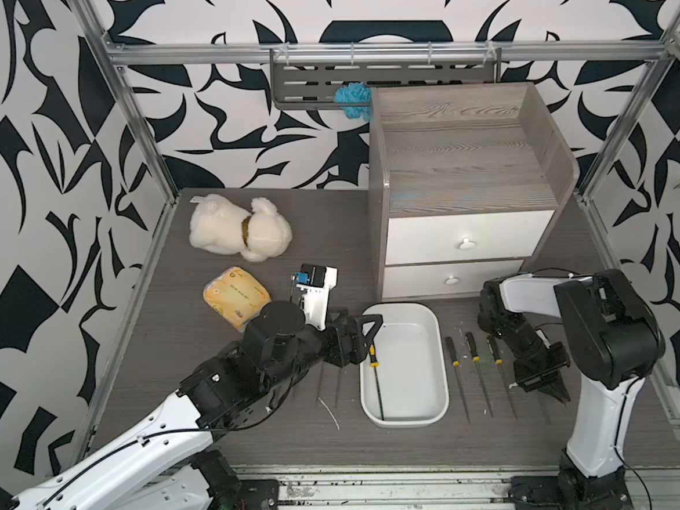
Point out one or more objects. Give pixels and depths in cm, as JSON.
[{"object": "white plush dog toy", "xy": [218, 225], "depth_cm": 99.9}, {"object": "teal cloth ball", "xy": [355, 99], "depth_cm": 92.1}]
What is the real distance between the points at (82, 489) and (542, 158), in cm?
81.9
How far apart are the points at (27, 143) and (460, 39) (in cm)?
84.2
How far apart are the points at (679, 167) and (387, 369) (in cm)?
74.8
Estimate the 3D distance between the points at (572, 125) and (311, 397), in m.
0.91
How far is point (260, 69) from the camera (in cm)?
98.9
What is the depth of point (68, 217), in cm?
85.1
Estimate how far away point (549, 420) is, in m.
0.85
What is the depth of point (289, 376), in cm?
58.3
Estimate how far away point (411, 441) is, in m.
0.82
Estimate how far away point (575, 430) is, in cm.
65.4
